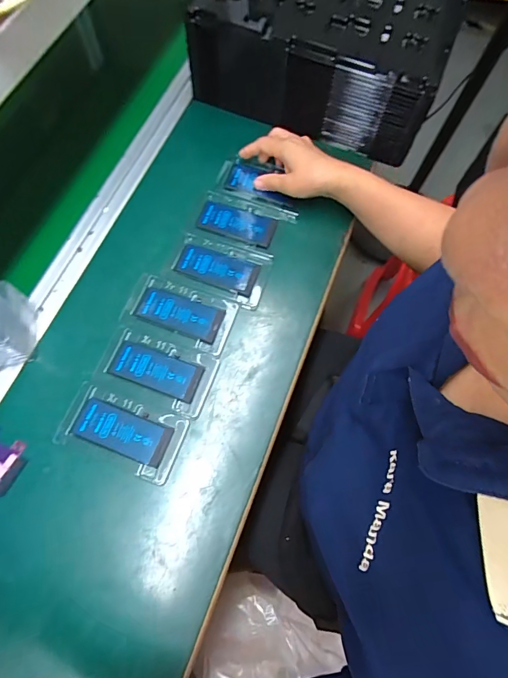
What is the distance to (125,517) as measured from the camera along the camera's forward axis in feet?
1.316

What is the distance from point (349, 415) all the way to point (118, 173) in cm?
46.6

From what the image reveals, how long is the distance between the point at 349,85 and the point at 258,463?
0.492 meters

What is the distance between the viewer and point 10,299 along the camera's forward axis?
0.440 m

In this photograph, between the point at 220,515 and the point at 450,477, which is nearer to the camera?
the point at 450,477

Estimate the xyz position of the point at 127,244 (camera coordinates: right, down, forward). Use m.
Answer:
(-0.168, -0.124, 0.522)

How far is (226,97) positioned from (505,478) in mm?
602

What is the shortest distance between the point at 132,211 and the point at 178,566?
1.455ft

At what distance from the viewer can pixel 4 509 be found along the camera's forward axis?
1.305 feet

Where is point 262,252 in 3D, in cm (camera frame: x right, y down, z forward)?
(1.2, -11.3, 51.3)

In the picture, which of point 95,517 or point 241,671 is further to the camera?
point 241,671

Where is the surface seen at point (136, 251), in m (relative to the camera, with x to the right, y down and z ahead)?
(-0.153, -0.114, 0.515)

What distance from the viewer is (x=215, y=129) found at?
59.5 cm

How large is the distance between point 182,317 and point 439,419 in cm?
33.4

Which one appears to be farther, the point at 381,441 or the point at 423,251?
the point at 423,251

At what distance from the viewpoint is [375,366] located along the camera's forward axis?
1.046ft

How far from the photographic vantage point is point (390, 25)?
0.502 metres

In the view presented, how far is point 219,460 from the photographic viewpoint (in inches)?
16.59

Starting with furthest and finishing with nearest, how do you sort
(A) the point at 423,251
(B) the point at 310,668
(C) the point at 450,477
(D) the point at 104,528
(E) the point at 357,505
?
(B) the point at 310,668 → (A) the point at 423,251 → (D) the point at 104,528 → (E) the point at 357,505 → (C) the point at 450,477

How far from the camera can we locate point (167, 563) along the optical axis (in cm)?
38.2

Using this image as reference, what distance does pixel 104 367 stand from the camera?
1.466 feet

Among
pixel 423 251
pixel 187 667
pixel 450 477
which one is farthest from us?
pixel 423 251

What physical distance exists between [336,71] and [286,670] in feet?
2.733
